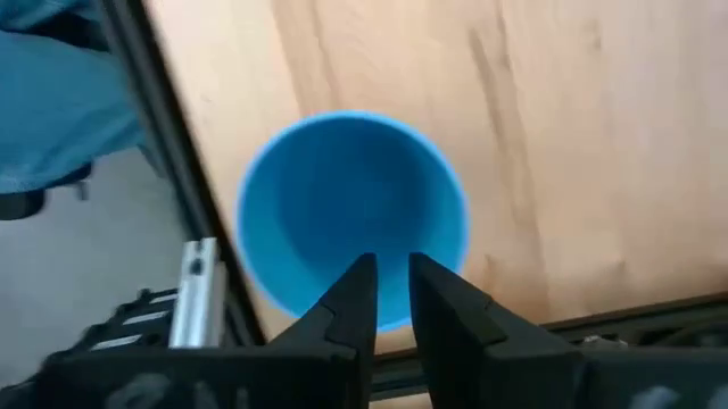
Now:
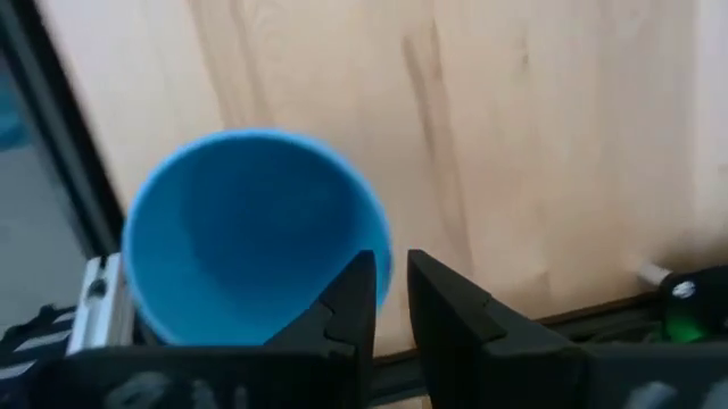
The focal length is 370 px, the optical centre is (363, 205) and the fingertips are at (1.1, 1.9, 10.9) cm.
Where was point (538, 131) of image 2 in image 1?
[612, 119]
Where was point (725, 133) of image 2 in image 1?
out of view
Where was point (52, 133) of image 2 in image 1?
[161, 127]
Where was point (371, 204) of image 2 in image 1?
[450, 194]
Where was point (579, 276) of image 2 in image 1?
[660, 267]
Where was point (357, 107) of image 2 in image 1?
[427, 100]
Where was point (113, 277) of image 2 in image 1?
[208, 257]
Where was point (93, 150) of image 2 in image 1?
[190, 140]
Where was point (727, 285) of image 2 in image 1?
out of view
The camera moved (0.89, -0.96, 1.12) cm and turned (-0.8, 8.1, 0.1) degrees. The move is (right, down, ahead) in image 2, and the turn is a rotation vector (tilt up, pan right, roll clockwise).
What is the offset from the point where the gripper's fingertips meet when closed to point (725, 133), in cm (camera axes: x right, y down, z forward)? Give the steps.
Same point in image 1: out of view, so can't triangulate
Depth by eye ≈ 19.9 cm
Right of the camera ≈ 19.7 cm
Down from the camera ≈ -3.9 cm
From the fingertips = (right, down, depth) - fingertips = (19.7, -3.9, 19.9) - (1.1, 1.9, 10.9) = (18.6, -5.8, 9.0) cm
Between the fingers? no
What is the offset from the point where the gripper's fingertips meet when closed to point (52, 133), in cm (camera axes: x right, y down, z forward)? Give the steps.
Same point in image 1: (161, 127)
Lens distortion: small
With the camera's turn undone = (161, 127) rotated by (0.8, -8.1, -0.1) degrees = (86, 114)
Disparity in x = 86 - 52 = 34 px
Pixels from centre = 86 - 363 = -277 px
Depth = (focal length × move right - pixels from centre × move ahead) / disparity = (370 × 0.89 - (-277) × 1.12) / 34 = (329.3 - (-310.24)) / 34 = 639.54 / 34 = 18.8 cm
Right of the camera ≈ -16.0 cm
Down from the camera ≈ -3.7 cm
From the fingertips = (right, down, depth) - fingertips = (-16.0, -3.7, 18.8) - (1.1, 1.9, 10.9) = (-17.1, -5.6, 7.9) cm
Between the fingers? no
